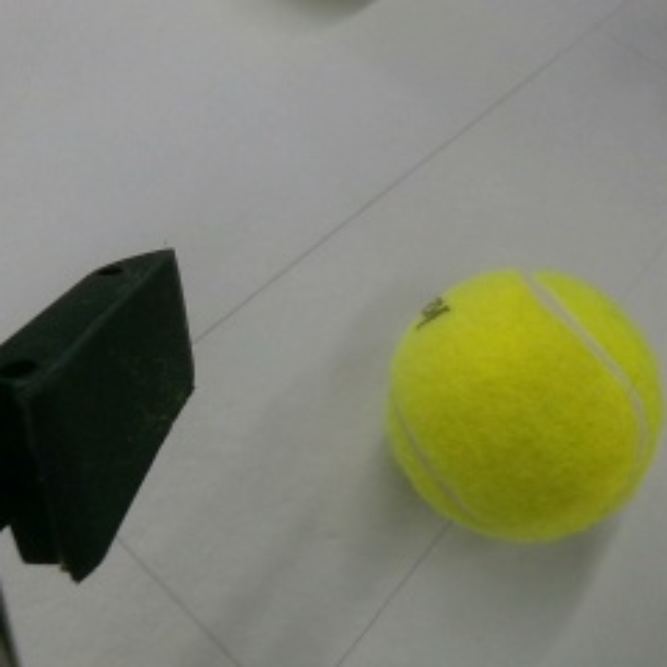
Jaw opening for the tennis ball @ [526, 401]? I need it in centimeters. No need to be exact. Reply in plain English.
A gripper closing on the tennis ball @ [526, 401] needs an opening of about 6 cm.

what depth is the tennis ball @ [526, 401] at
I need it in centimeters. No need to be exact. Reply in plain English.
From the viewpoint of this photo, the tennis ball @ [526, 401] is 12 cm away.

